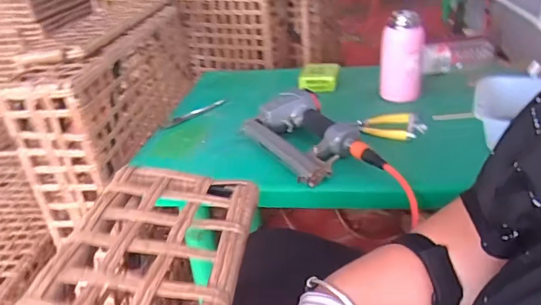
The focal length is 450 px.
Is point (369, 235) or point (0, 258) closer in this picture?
point (0, 258)

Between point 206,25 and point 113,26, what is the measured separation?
36.7 centimetres

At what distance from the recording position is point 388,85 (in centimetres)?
87.0

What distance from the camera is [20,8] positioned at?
72.70 inches

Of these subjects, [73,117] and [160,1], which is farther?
[160,1]

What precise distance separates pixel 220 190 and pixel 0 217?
1081 mm

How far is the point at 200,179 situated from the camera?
0.421 meters

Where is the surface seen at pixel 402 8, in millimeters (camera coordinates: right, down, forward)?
(666, -726, 2258)

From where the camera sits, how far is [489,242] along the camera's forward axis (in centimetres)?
35.4

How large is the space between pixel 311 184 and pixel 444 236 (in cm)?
28.9

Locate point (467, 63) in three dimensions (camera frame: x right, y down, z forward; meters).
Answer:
(0.438, -0.198, 1.000)

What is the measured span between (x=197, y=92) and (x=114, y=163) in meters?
0.290

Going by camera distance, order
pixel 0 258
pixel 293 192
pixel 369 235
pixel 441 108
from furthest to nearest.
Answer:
pixel 369 235 > pixel 0 258 > pixel 441 108 > pixel 293 192

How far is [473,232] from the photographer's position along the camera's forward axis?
1.237 ft

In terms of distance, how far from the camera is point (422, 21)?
236.0 cm

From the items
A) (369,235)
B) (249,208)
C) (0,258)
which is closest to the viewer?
(249,208)

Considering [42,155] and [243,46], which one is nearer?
[42,155]

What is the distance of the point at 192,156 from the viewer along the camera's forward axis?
2.619 feet

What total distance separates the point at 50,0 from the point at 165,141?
4.656 feet

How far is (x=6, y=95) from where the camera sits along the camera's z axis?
68.7cm

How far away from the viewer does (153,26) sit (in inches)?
40.67

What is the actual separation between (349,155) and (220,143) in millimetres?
252

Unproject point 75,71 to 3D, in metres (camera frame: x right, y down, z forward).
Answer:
(-0.314, -0.130, 0.719)
